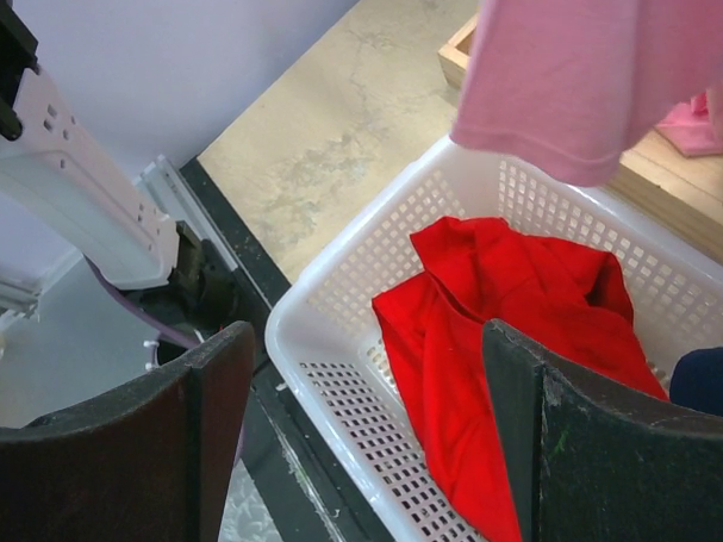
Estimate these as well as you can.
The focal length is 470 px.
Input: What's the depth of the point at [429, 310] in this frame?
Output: ~40.8 centimeters.
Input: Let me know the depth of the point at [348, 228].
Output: ~40.4 centimeters.
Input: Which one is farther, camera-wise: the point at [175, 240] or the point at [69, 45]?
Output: The point at [69, 45].
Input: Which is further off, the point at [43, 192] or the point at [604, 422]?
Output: The point at [43, 192].
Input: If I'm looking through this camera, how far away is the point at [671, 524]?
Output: ~5.9 centimeters.
